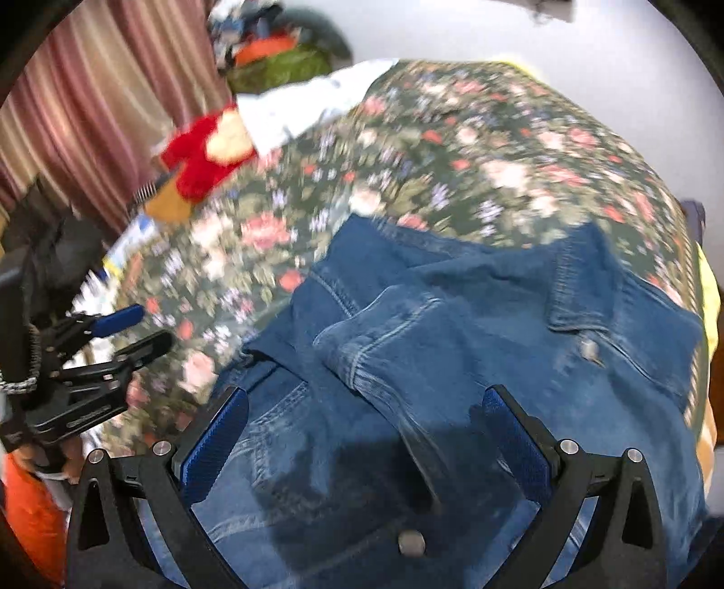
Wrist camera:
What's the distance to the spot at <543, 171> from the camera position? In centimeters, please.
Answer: approx. 24.8 cm
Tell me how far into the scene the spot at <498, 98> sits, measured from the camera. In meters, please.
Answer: approx. 0.385 m
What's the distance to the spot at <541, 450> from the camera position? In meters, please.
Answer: approx. 0.064 m
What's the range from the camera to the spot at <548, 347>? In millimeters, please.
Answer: approx. 193 mm
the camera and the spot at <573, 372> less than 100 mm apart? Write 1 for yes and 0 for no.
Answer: 0
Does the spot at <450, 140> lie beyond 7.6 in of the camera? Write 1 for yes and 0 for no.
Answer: 1
